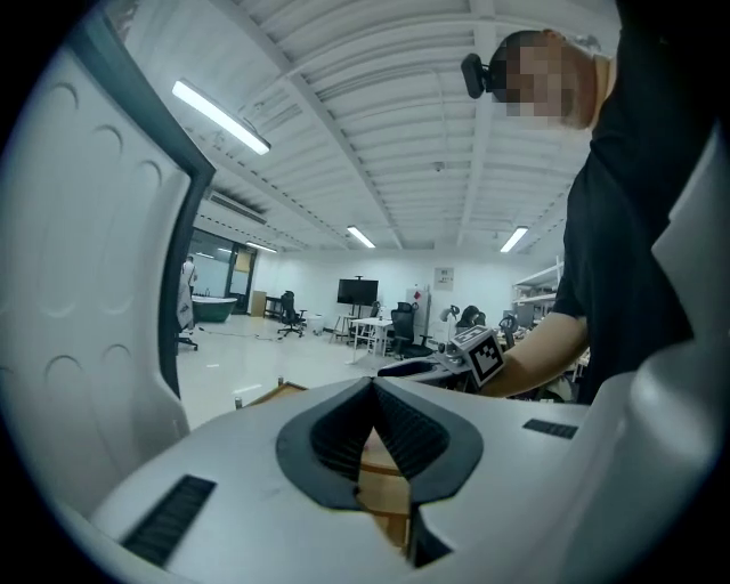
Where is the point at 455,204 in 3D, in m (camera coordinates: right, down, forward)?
(1.577, -1.483, 2.709)

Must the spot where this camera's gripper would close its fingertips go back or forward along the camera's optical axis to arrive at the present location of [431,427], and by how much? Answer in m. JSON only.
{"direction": "back", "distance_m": 0.052}

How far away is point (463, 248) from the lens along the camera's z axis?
164.10 inches

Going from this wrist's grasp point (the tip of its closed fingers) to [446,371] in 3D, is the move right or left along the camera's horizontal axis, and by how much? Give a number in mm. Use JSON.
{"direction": "right", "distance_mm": 111}

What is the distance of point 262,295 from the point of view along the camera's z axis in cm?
508.8

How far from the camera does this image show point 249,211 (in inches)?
125.69

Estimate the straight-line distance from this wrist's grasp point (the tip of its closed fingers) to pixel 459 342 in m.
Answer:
0.21

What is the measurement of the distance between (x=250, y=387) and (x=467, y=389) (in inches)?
85.57

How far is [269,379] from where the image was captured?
1827 mm

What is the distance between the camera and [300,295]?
17.003ft

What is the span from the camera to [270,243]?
5.09 metres

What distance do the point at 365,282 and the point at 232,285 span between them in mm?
4290

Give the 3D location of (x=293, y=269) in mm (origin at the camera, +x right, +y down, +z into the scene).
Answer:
(-2436, -585, 5399)

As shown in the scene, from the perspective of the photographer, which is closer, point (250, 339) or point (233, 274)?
point (250, 339)

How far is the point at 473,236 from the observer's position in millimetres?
3690

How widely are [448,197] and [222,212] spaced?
5.10 m

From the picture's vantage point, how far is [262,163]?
2.05 metres

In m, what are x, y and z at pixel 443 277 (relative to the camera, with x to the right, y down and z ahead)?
(1.952, -0.250, 4.222)

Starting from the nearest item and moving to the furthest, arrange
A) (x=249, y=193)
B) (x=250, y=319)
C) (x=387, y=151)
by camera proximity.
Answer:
(x=387, y=151) → (x=249, y=193) → (x=250, y=319)

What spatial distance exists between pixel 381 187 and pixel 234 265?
16.555ft

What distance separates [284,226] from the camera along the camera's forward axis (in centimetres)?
435.5

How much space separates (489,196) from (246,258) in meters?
6.56

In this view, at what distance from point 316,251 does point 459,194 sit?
429.3 cm

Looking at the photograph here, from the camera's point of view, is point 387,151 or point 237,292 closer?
point 387,151

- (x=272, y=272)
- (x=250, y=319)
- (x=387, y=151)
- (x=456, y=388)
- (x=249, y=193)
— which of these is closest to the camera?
(x=456, y=388)

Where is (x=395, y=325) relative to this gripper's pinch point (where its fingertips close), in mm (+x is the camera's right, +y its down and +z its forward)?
(491, 636, 2913)

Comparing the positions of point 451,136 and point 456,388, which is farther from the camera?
point 451,136
